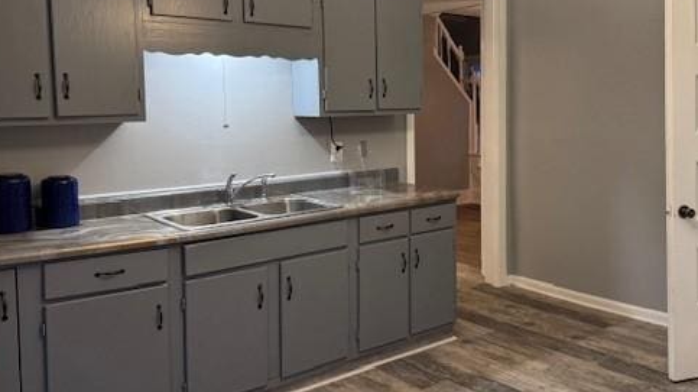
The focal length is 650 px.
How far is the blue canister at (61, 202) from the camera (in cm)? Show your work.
Endpoints: (58, 175), (58, 229)
Actual size ~ 23.0 cm
Apparent size = 229 - 175 = 54 px
Depth = focal length * actual size / apparent size = 650 * 23.0 / 54 = 276.9 cm
